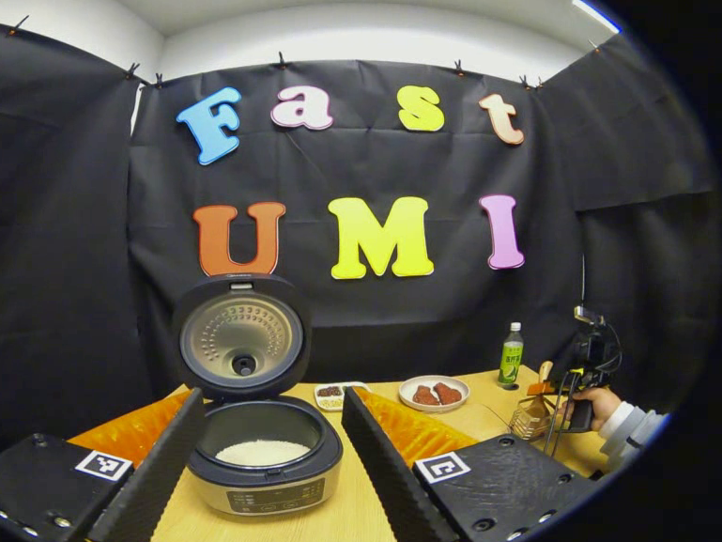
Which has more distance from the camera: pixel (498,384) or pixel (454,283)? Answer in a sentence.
Of the pair pixel (454,283) and pixel (498,384), the one farther out is pixel (454,283).

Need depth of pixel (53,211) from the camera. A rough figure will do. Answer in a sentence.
The camera sees pixel (53,211) at a depth of 483 mm.

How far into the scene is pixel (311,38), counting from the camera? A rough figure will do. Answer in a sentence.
From the lens, pixel (311,38) is about 986 mm away.

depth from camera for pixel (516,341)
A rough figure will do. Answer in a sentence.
The range from the camera to pixel (516,341) is 708 mm.

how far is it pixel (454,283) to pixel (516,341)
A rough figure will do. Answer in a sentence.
The distance separating pixel (454,283) and pixel (516,341) is roughly 312 mm.

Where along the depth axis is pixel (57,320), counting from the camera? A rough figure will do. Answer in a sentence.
The photo places pixel (57,320) at a depth of 493 mm.

